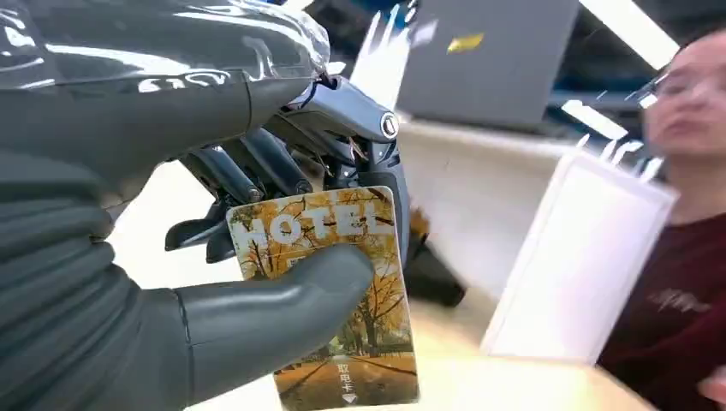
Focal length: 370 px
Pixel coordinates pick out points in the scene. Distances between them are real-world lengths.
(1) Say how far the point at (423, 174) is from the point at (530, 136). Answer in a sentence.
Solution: As the crow flies, the point at (423, 174) to the point at (530, 136) is 49.9 cm.
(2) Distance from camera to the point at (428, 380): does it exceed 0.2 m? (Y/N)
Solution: Y.
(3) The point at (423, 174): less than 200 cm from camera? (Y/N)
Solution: Y.
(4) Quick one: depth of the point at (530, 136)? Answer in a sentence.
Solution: The point at (530, 136) sits 44.5 cm from the camera.
